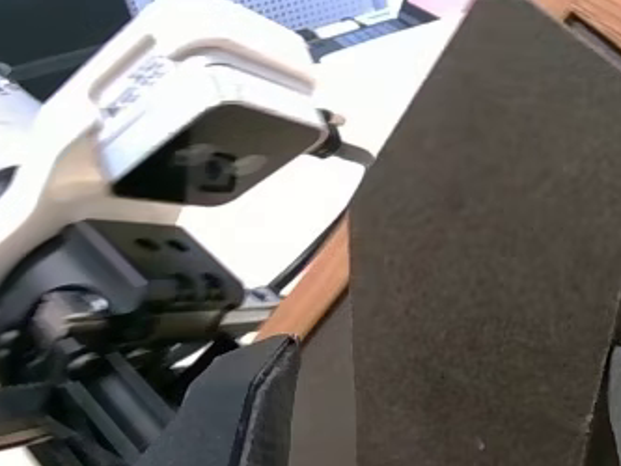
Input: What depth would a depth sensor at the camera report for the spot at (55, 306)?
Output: ~6.6 inches.
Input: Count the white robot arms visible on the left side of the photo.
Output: One
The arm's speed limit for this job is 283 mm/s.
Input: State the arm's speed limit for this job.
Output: The arm's speed limit is 283 mm/s.
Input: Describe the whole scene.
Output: A large, flat dark brown panel fills much of the right side of the view. On the left is a blurry white and black robotic device, with a white surface and a wooden strip behind it. A pale perforated panel is visible near the top.
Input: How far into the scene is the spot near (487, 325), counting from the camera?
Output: ~4.2 inches.
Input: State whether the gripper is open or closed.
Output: Open
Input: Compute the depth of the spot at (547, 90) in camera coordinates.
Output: ~4.0 inches.
